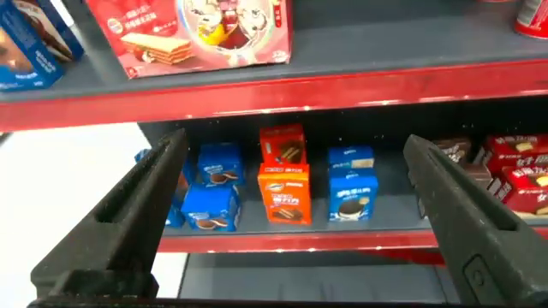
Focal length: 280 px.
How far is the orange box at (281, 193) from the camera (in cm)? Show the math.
Real size: about 10.2 cm
Edges: (261, 193), (309, 193)
Apparent size = 309 - 261 = 48 px
Depth = focal length * real size / apparent size = 280 * 10.2 / 48 = 59.5 cm
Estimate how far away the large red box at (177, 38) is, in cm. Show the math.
Real size: about 22.8 cm
Edges: (108, 38), (291, 38)
Apparent size = 291 - 108 = 183 px
Depth = focal length * real size / apparent size = 280 * 22.8 / 183 = 34.9 cm
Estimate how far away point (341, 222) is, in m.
0.684
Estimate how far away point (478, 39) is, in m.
0.361
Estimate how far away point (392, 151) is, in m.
0.807
